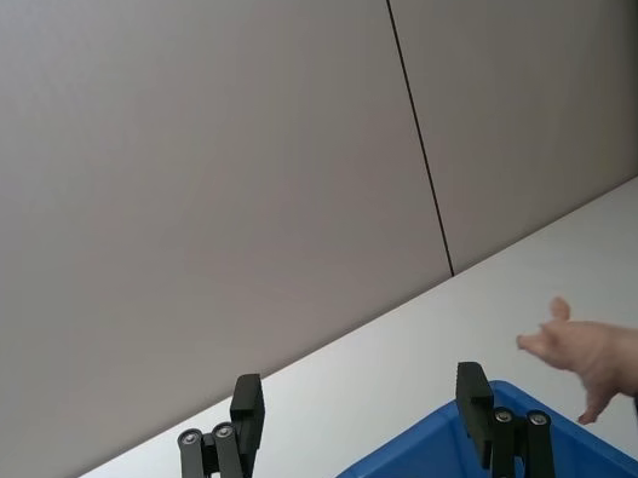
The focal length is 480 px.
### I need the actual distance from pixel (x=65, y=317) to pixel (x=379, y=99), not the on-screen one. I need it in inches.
Around 16.0 in.

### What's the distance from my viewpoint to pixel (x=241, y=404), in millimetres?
Roughly 168 mm.

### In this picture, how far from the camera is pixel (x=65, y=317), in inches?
17.9 in or so.

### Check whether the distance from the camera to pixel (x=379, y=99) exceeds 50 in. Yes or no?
No

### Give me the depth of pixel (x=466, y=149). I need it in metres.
Roughly 0.625 m.

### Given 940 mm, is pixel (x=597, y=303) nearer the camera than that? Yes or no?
Yes

